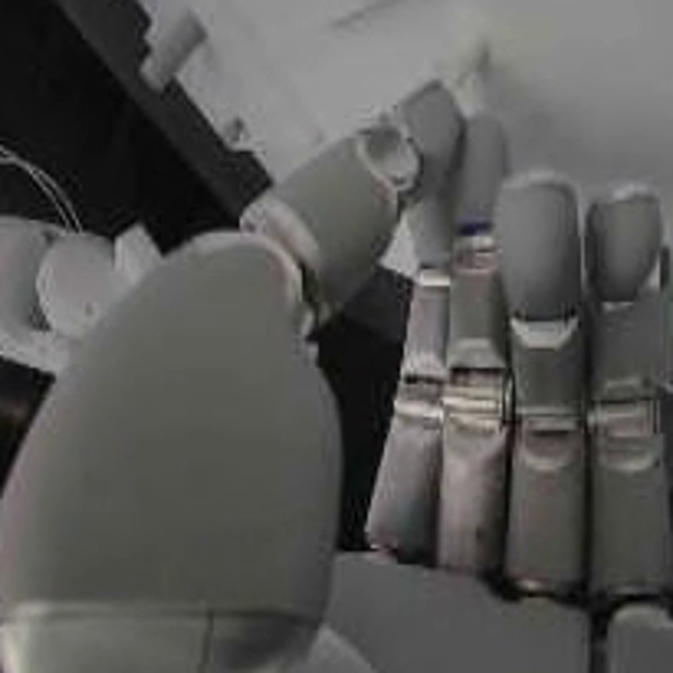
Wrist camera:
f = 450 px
What's the distance to the point at (x=113, y=280) from the camera position? 34.1 centimetres.
How far is it from the point at (x=375, y=293) over to the point at (x=113, y=280)? 23.6 centimetres.
What is the Euclidean distance between the point at (x=290, y=50) and the point at (x=536, y=155)? 12.1 centimetres.
Guess how far the point at (x=228, y=31) is from the lens. 20.1 centimetres.
How distant is the point at (x=392, y=8) from the point at (x=517, y=37)? 4.6 centimetres.
closer one? the point at (x=536, y=155) / the point at (x=375, y=293) The point at (x=536, y=155).
